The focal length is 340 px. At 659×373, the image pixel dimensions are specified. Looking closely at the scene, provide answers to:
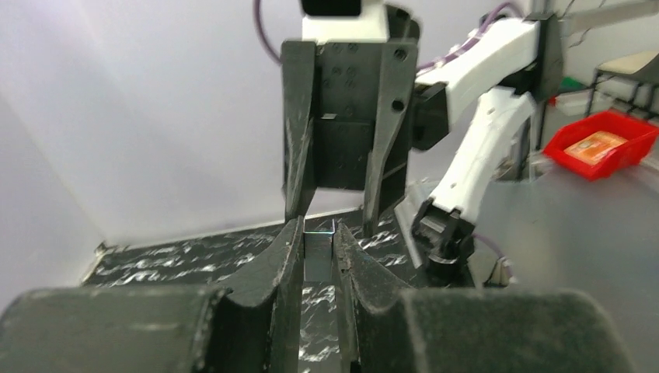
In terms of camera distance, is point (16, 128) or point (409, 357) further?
point (16, 128)

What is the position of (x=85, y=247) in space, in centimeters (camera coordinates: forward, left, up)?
(81.1, 58.1, -14.1)

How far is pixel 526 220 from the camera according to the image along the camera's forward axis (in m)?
0.65

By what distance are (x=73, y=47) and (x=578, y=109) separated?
2.94m

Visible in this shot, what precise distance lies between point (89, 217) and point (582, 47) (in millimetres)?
3159

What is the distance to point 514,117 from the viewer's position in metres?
0.47

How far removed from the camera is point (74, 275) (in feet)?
2.51

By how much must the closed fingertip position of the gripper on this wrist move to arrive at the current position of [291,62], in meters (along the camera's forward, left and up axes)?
(0.058, 0.017, 0.096)

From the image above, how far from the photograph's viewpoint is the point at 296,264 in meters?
0.10

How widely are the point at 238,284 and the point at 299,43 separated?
17.1 centimetres

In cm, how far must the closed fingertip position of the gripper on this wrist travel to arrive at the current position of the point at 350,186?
8.8

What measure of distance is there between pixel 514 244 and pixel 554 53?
33.2 centimetres

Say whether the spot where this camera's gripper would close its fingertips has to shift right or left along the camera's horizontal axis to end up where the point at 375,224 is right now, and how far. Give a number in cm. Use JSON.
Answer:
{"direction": "right", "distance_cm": 2.9}

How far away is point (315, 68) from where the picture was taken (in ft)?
0.69

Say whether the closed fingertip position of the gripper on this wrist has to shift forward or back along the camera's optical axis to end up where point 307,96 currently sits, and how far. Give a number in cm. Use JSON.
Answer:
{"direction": "forward", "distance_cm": 5.2}

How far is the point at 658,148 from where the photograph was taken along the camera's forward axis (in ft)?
2.68

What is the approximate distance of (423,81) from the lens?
359mm

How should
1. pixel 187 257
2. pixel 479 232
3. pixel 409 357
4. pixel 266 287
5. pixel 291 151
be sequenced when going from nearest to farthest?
pixel 409 357 → pixel 266 287 → pixel 291 151 → pixel 479 232 → pixel 187 257

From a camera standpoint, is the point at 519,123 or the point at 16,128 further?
the point at 16,128

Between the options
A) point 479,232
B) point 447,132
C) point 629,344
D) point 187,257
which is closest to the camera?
point 447,132

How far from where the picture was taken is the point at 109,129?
708 mm

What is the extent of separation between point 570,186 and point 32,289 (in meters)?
1.12

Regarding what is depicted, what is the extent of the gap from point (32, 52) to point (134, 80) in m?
0.18

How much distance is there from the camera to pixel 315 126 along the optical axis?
0.725ft

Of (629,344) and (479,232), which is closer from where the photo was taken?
(629,344)

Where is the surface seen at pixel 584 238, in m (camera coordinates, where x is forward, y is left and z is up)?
(0.588, -0.462, -0.087)

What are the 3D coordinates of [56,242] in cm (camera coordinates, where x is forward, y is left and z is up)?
(73.4, 59.1, -11.6)
